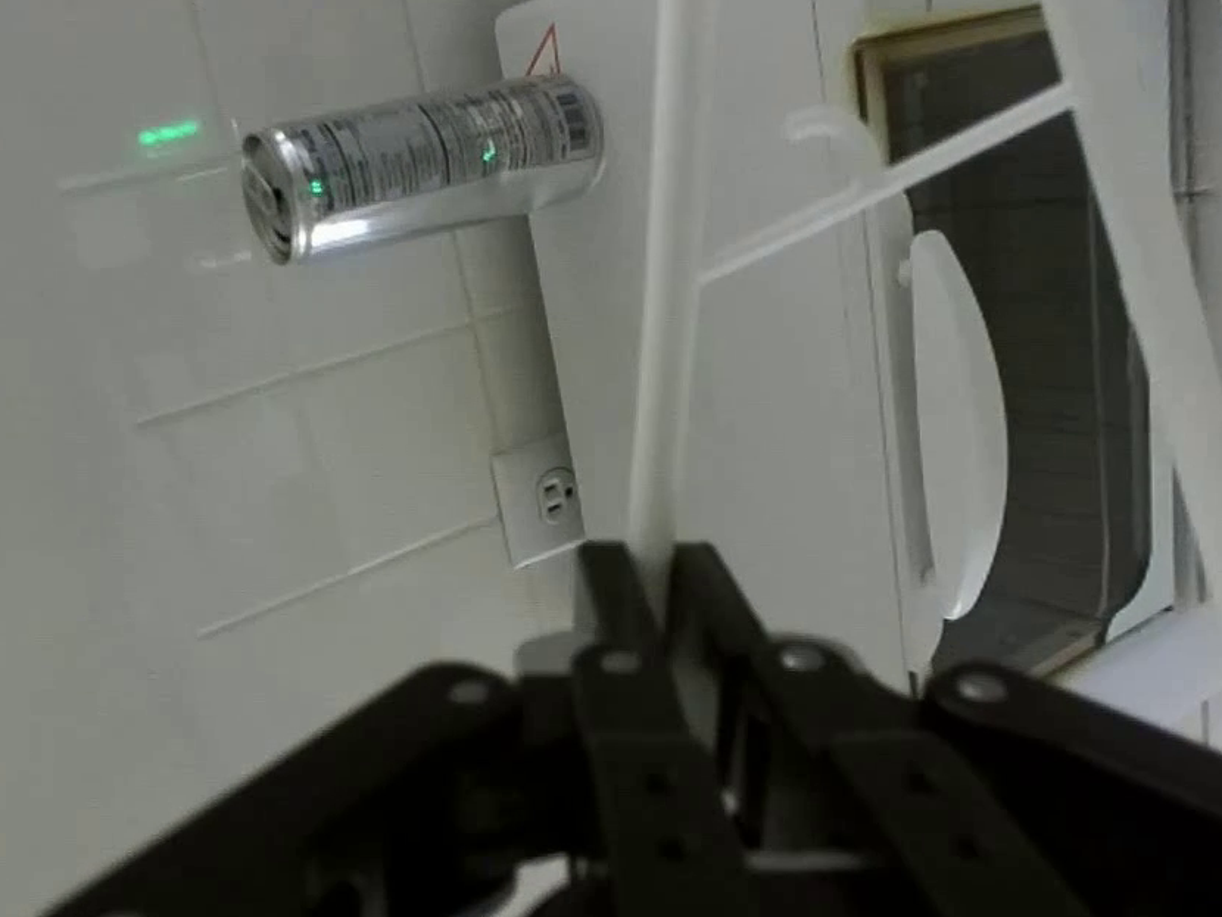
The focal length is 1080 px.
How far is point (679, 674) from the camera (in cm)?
15.0
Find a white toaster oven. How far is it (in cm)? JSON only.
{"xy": [779, 389], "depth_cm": 45.2}
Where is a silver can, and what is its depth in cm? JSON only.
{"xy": [424, 162], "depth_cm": 45.3}
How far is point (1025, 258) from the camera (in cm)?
49.2
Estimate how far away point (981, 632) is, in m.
0.498
